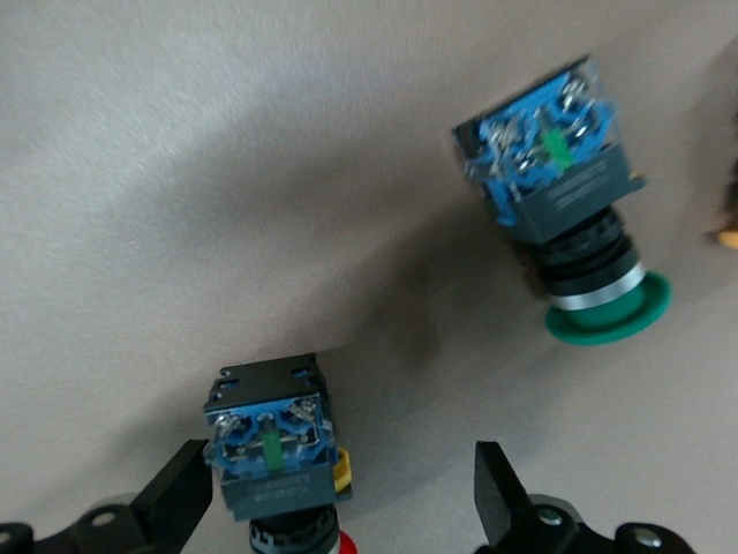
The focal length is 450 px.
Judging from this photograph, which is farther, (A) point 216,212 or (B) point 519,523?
(A) point 216,212

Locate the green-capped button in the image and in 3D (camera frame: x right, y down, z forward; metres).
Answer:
(564, 196), at (0.053, -0.024, 0.123)

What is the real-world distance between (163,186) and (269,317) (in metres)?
0.051

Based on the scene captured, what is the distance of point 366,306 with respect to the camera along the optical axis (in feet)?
0.497

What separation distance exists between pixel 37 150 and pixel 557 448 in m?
0.205

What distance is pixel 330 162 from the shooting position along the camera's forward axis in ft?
0.451

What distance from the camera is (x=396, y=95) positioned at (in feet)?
0.446

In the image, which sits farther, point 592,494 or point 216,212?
point 592,494

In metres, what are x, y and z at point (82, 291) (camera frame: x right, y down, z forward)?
(-0.088, 0.003, 0.135)

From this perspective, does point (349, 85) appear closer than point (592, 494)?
Yes

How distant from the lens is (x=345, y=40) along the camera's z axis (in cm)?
13.0

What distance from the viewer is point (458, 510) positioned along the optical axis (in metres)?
0.179

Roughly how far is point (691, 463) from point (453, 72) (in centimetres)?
19.2

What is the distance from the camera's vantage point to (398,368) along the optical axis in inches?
6.27

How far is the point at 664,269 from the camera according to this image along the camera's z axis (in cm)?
16.7

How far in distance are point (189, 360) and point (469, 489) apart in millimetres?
118

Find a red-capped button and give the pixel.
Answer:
[273,444]

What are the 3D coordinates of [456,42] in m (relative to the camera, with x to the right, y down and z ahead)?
(0.025, -0.073, 0.135)

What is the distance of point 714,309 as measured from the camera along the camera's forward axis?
0.575ft
